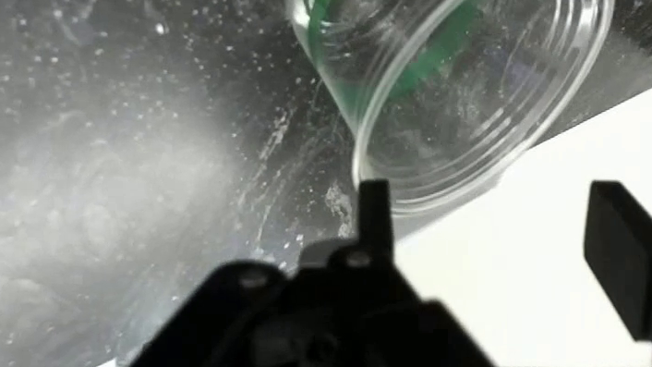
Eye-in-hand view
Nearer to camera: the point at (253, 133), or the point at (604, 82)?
The point at (253, 133) is closest.
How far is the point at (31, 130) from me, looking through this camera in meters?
Roughly 0.209 m from the viewpoint.
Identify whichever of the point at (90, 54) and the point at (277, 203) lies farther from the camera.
The point at (277, 203) is further away.
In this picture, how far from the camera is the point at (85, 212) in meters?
The point at (85, 212) sits about 0.250 m away.
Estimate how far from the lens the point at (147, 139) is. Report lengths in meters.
Somewhere near 0.240 m.
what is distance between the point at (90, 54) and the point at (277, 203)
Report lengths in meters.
0.140 m
